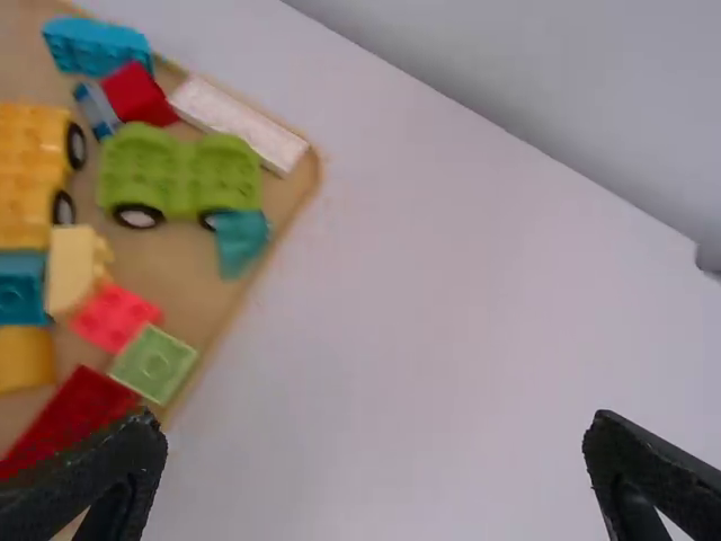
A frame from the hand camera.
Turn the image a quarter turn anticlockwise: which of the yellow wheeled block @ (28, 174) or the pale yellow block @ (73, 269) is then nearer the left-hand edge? The yellow wheeled block
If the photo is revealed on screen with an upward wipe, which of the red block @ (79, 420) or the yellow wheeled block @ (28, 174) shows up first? The red block
